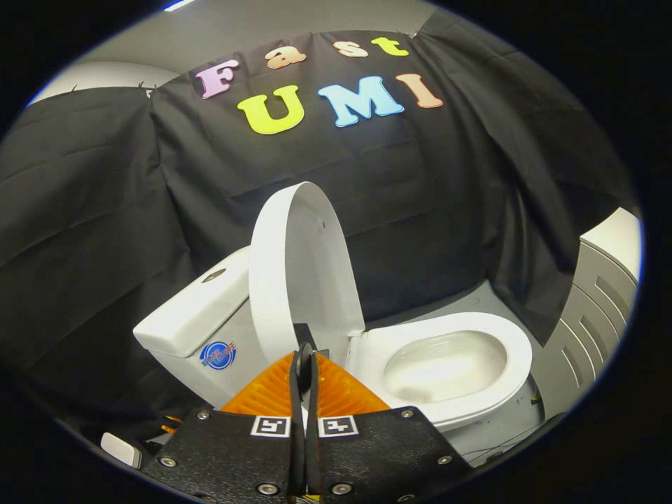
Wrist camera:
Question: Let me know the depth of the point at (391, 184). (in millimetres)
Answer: 1023

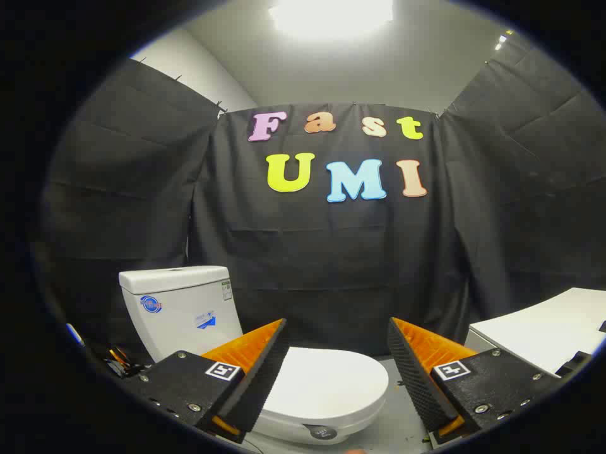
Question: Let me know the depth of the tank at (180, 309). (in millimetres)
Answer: 401

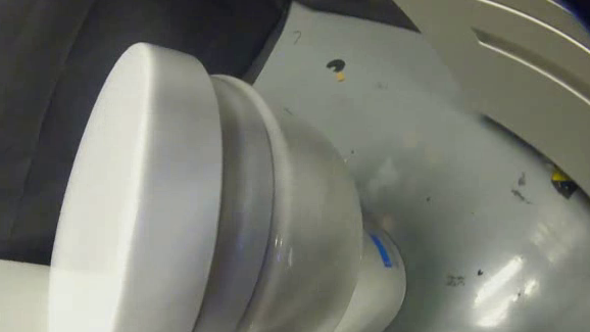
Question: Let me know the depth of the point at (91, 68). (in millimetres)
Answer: 814

